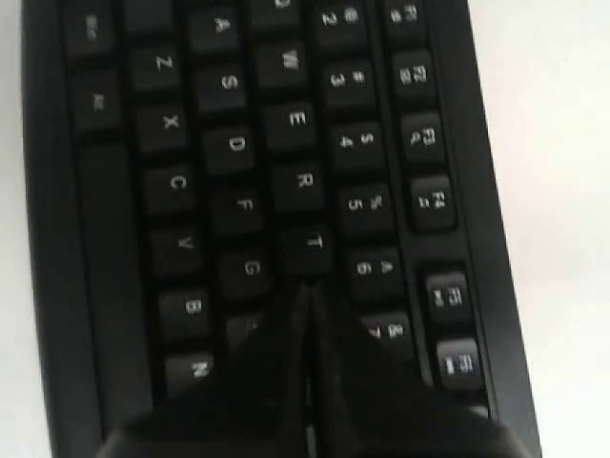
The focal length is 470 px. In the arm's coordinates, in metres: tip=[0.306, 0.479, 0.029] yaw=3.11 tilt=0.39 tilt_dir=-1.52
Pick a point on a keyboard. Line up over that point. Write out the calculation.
Keyboard: pixel (227, 152)
Spot straight below the gripper: (310, 329)
Offset right in the image ≈ -0.026 m
Offset up in the image ≈ 0.051 m
Image right, in the arm's axes = (cos(yaw), sin(yaw)) = (cos(3.11), sin(3.11)) = (-1.000, 0.032)
Image up, in the arm's axes = (-sin(yaw), cos(yaw)) = (-0.032, -1.000)
Move = offset right × image right + offset up × image up = -0.026 × (-1.000, 0.032) + 0.051 × (-0.032, -1.000) = (0.024, -0.052) m
New position = tip + move = (0.306, 0.479) + (0.024, -0.052) = (0.330, 0.427) m
Distance to move = √(0.024² + (-0.052)²) = 0.057 m
Lined up before moving (within 0.02 m)? 0.057 ≥ 0.02, so no
